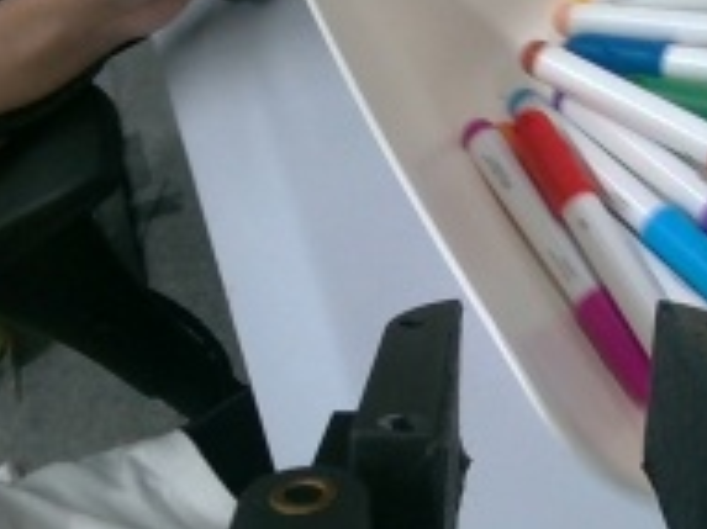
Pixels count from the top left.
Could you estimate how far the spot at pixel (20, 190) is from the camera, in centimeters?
44.9 cm
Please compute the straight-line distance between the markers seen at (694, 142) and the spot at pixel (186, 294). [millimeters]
1188 mm
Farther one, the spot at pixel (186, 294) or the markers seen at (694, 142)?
The spot at pixel (186, 294)
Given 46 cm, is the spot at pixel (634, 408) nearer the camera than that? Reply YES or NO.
YES
